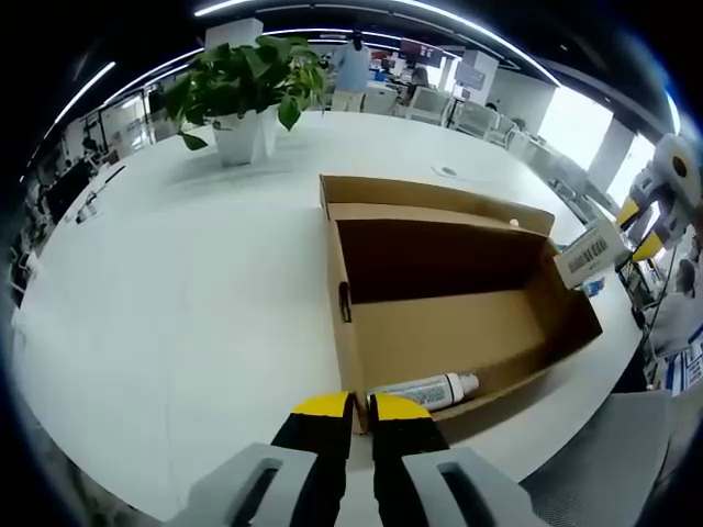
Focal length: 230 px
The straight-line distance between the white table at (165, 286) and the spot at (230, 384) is 6.5in.
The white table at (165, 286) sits 8.5in from the camera.
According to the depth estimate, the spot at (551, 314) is 9.4in from the camera.
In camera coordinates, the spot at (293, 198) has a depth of 13.5in.
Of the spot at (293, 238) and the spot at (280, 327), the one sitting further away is the spot at (293, 238).
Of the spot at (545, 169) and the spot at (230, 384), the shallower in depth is the spot at (230, 384).
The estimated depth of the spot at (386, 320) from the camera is 9.2in.
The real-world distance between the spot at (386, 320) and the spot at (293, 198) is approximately 9.7in.
